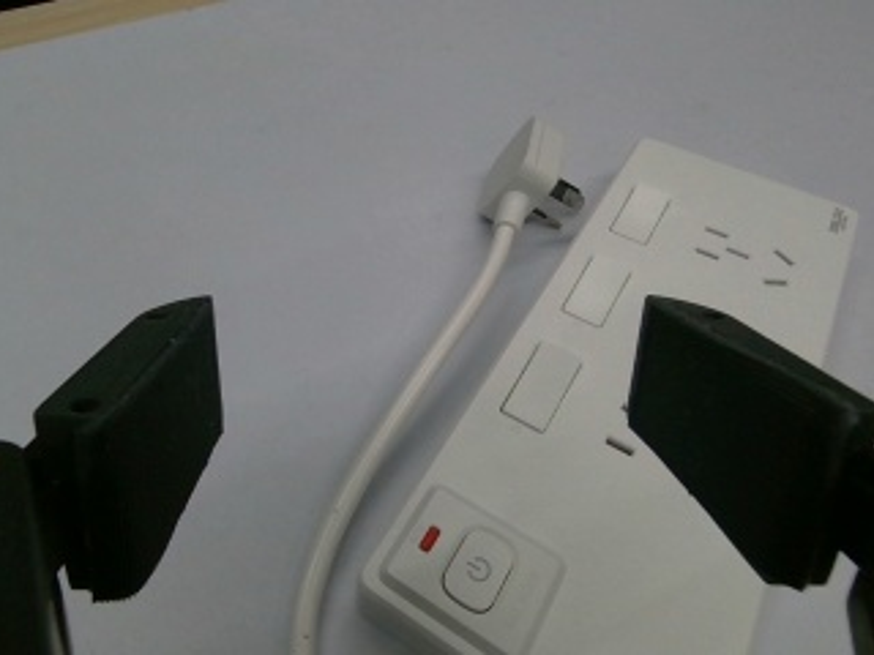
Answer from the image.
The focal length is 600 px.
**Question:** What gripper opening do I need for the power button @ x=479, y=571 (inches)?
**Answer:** about 0.5 in

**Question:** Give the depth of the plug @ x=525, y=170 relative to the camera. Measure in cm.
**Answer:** about 22.4 cm

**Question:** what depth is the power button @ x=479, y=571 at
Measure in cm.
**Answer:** about 14.4 cm

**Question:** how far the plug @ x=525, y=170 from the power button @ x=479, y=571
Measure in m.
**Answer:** about 0.147 m

